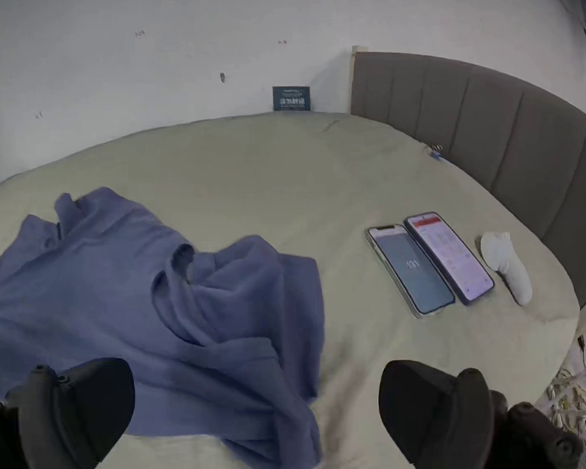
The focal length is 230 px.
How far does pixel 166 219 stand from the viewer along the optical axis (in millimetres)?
322

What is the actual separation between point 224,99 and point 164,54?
1.134 feet

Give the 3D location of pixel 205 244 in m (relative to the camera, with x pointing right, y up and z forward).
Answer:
(-0.112, -0.013, 0.286)

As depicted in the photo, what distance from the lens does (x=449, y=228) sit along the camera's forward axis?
33.3cm

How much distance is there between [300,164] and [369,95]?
2.100ft

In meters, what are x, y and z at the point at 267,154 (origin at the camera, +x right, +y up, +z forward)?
(-0.054, 0.176, 0.496)

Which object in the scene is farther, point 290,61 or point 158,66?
point 290,61

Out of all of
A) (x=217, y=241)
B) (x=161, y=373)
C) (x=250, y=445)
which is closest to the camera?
(x=250, y=445)

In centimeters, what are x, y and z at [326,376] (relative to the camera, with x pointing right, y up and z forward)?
(3.3, -12.5, 18.2)

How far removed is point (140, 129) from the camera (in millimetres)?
856

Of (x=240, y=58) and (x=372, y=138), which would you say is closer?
(x=372, y=138)

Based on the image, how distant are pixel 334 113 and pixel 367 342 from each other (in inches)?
33.48

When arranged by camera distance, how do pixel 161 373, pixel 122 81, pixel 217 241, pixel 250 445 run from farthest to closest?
pixel 122 81 → pixel 217 241 → pixel 161 373 → pixel 250 445

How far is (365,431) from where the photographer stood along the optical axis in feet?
0.473

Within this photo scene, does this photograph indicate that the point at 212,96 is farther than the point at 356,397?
Yes

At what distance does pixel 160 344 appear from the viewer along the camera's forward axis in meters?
0.180

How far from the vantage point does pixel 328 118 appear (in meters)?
0.755

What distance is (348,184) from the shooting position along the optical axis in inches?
15.98

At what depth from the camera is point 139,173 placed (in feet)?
1.462

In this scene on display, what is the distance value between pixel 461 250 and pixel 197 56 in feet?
3.602

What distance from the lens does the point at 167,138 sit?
0.651 m

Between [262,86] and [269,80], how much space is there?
0.041 m

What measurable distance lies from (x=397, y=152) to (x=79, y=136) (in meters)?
1.312
